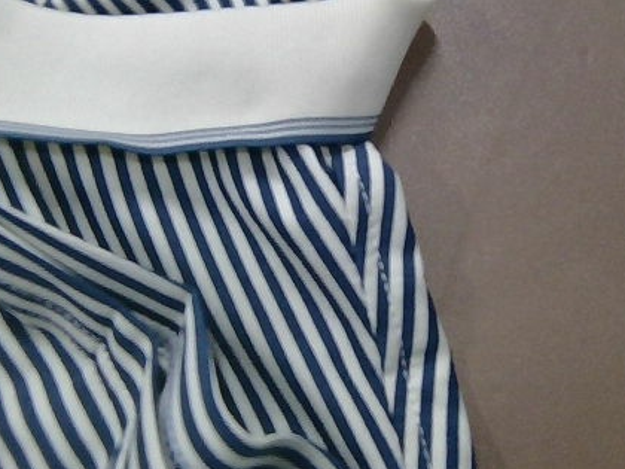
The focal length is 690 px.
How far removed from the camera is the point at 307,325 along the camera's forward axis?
6.45 inches

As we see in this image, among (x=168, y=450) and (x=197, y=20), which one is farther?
(x=197, y=20)

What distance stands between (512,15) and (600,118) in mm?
36

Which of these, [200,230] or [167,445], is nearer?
[167,445]

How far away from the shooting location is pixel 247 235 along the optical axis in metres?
0.172

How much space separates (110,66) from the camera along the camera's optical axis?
0.601ft

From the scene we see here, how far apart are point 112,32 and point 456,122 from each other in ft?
0.308

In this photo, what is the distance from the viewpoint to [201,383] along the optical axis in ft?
0.509

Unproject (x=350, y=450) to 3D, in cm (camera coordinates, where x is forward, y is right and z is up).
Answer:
(15.5, 0.9, -4.9)

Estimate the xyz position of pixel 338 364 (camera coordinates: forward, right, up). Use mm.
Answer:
(161, 6, -30)

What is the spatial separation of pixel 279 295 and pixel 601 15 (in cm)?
11.1

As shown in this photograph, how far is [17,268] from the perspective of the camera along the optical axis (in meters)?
0.172

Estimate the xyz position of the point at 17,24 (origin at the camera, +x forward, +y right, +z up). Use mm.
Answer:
(193, -80, 57)

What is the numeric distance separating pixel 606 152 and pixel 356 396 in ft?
0.282

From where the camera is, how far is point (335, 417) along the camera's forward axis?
0.155 m

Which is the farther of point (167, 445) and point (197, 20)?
point (197, 20)

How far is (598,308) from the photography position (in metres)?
0.159

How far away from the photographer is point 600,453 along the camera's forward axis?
15.1 cm

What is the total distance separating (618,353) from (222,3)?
135 mm

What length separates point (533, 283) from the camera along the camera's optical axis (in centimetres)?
16.2

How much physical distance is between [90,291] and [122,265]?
1.1 centimetres
